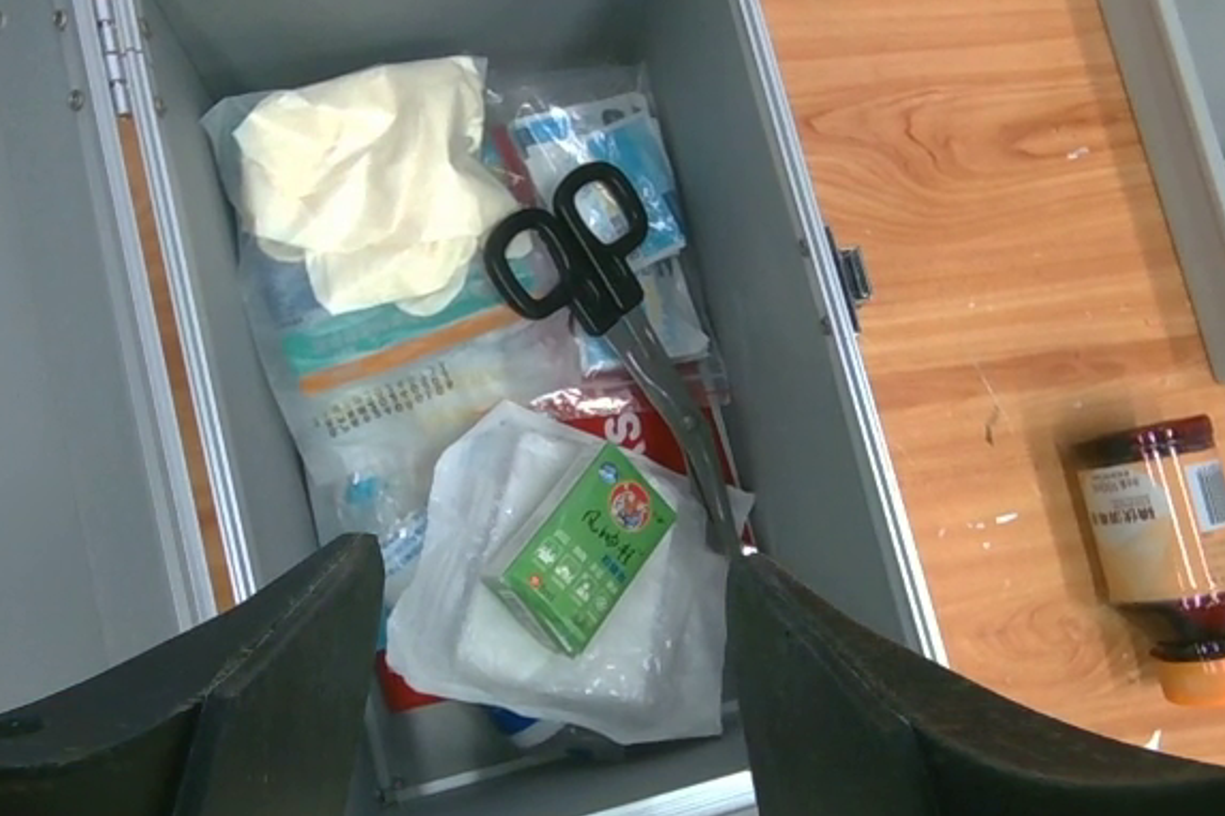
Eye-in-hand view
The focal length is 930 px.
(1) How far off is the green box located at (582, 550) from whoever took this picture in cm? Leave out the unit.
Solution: 26.8
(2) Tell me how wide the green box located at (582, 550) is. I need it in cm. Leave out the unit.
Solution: 3.3
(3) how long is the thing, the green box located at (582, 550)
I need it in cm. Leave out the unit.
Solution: 5.7
